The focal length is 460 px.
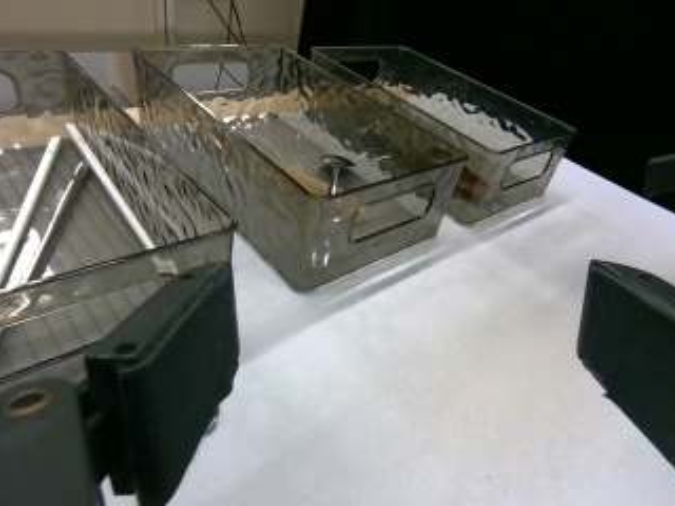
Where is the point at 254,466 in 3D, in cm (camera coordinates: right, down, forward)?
(-3.8, 9.9, 21.4)

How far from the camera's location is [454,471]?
22.6 centimetres

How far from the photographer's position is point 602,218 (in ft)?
1.557

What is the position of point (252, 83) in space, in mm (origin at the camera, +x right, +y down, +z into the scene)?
(-89, -180, 491)

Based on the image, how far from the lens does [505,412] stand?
0.258m

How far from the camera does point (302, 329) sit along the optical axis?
285 mm

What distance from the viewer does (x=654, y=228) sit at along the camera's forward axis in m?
0.476

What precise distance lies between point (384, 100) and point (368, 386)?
0.289 meters

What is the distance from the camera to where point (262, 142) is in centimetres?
46.7

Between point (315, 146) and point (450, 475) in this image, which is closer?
point (450, 475)

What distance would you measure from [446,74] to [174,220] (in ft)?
1.321

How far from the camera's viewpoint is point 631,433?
0.259 m

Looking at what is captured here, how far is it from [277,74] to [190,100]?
0.593ft

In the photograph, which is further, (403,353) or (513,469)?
(403,353)

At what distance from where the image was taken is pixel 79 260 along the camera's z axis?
0.973 ft

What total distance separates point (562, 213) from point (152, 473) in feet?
1.572

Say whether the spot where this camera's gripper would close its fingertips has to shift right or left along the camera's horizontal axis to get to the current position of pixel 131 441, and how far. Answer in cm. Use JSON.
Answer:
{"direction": "left", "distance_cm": 4.8}

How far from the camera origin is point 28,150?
383mm

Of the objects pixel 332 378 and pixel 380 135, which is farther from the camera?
pixel 380 135

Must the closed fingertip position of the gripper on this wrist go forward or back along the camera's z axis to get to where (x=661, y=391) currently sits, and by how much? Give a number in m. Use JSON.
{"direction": "back", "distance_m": 0.041}

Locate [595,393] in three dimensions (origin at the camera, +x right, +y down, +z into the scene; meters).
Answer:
(0.165, 0.090, 0.279)

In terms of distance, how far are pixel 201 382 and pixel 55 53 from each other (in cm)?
38.0

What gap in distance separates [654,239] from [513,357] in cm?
28.8

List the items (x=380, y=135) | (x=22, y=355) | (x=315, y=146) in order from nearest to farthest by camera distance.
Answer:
(x=22, y=355) → (x=380, y=135) → (x=315, y=146)

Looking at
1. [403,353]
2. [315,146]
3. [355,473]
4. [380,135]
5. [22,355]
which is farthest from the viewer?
[315,146]

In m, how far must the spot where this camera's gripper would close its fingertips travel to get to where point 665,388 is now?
0.057

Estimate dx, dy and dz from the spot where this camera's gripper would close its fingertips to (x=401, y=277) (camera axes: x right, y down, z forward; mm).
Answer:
(30, 10, 228)
